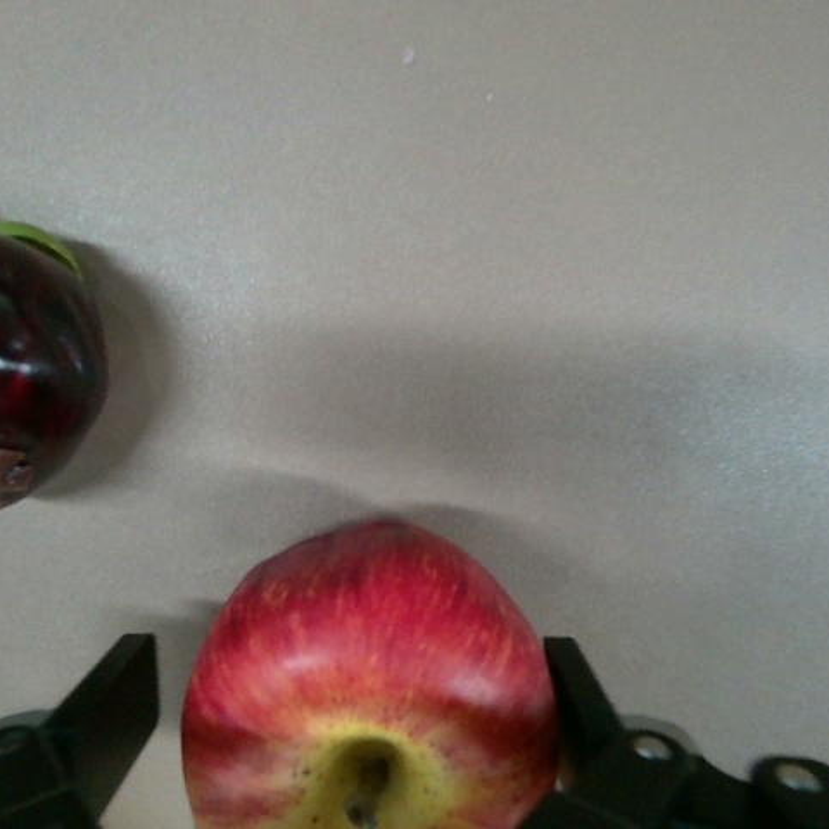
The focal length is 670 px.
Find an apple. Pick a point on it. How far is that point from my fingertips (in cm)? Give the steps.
Where the fingertips would meet: pixel (348, 675), depth ≈ 16.4 cm
Apple: pixel (372, 691), depth ≈ 11.0 cm
Forward = object depth − fingertip depth = 11.0 − 16.4 = -5.4 cm
Right of the fingertips ≈ 0.7 cm
Down from the fingertips ≈ -1.8 cm
Total distance = √(forward² + right² + down²) = √((-5.4)² + 0.7² + (-1.8)²) = 5.7 cm
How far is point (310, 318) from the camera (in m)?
0.16
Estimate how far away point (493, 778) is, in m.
0.11
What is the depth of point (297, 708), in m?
0.11
